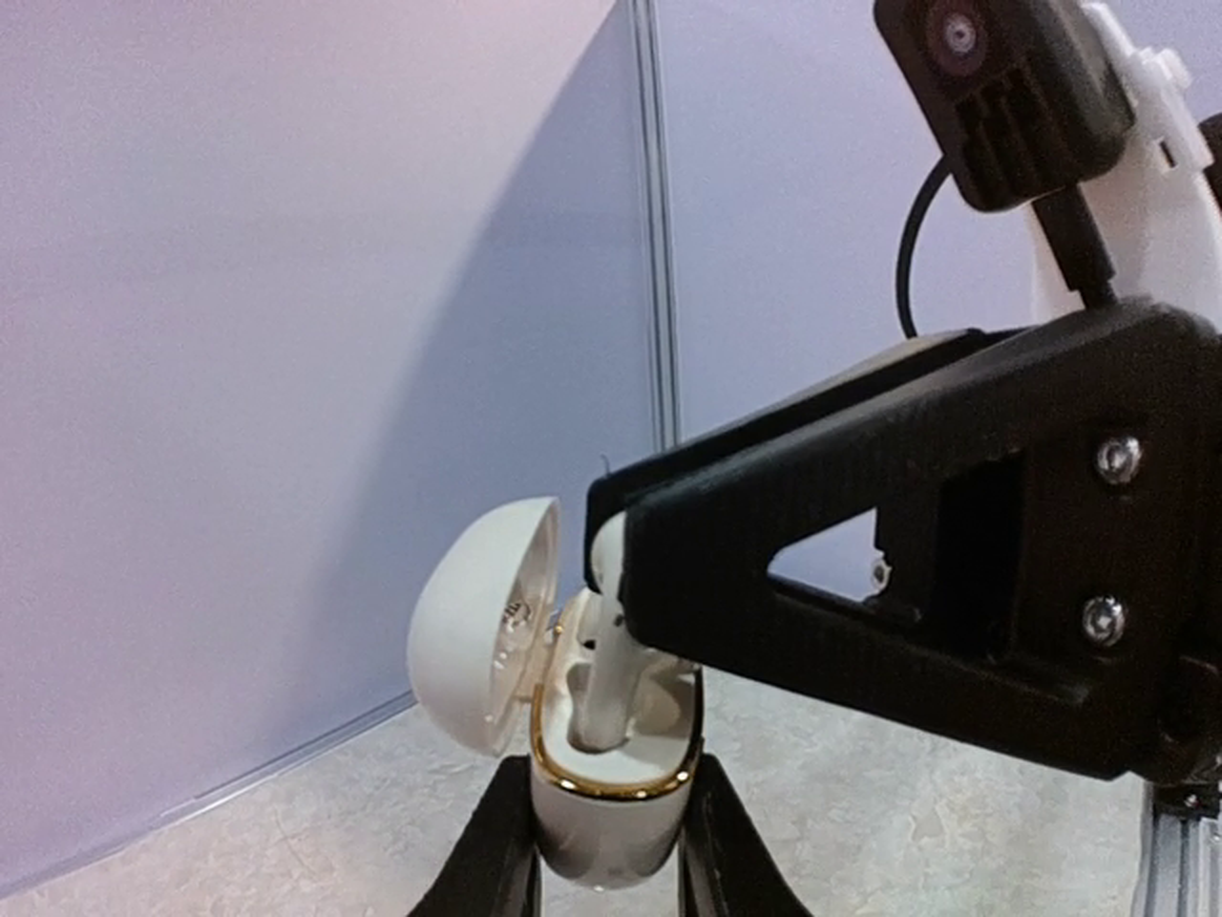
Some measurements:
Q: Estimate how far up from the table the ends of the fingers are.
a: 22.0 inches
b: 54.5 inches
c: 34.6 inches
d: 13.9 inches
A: d
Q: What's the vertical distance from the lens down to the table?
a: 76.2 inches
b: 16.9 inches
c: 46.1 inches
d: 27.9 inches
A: b
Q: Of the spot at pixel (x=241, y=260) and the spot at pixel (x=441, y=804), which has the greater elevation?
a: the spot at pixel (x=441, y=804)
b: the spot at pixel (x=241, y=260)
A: b
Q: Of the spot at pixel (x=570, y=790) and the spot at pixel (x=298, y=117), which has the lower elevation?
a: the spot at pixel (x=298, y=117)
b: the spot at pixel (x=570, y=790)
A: b
